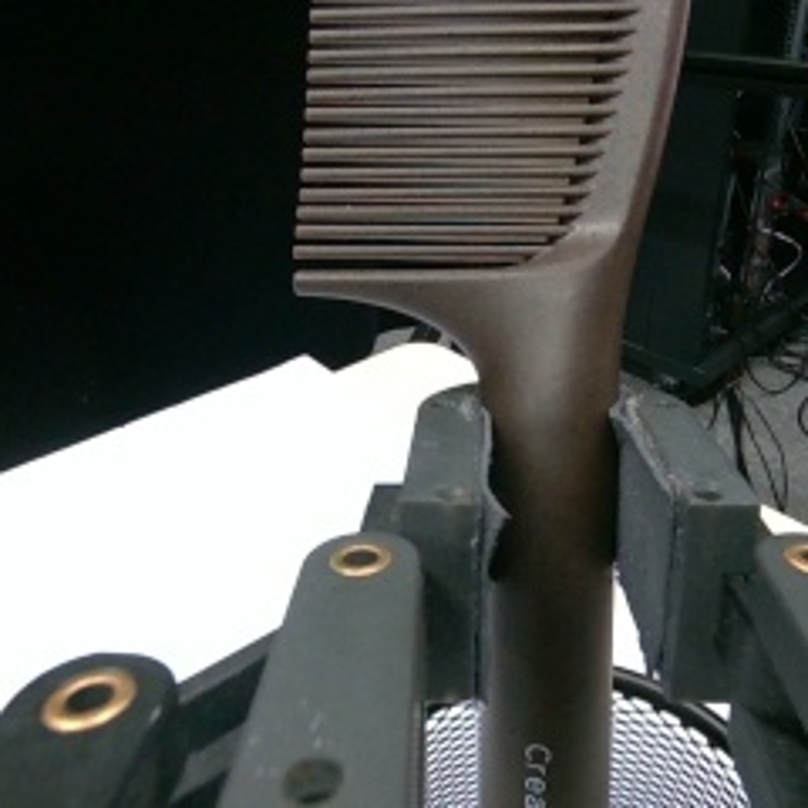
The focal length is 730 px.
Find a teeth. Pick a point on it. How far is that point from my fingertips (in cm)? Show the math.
Where the fingertips would meet: at (544, 446), depth ≈ 11.2 cm
Teeth: at (459, 95), depth ≈ 9.3 cm
Forward = object depth - fingertip depth = 9.3 - 11.2 = -1.9 cm
Right of the fingertips ≈ -1.2 cm
Down from the fingertips ≈ -4.6 cm
Total distance = √(forward² + right² + down²) = √((-1.9)² + (-1.2)² + (-4.6)²) = 5.1 cm
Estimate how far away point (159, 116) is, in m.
0.578
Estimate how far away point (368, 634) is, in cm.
6.1
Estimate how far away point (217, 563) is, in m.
0.321
